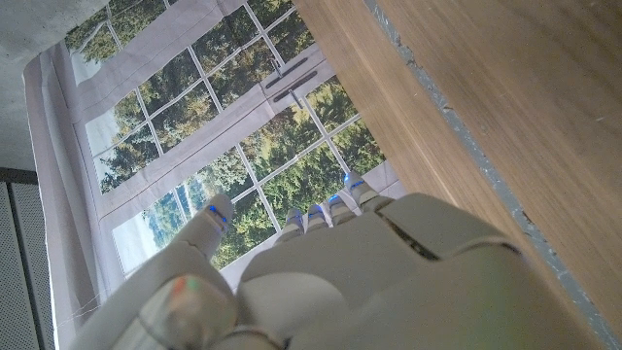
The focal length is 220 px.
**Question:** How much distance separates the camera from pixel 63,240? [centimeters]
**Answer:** 57.2 cm

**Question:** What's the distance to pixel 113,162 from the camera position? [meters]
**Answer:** 0.615 m

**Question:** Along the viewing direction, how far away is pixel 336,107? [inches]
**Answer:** 20.5 in

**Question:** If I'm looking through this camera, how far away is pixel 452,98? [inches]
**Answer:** 8.0 in

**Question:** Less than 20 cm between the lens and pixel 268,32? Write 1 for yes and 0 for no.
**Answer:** 0

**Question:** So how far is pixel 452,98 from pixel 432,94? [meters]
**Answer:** 0.026 m

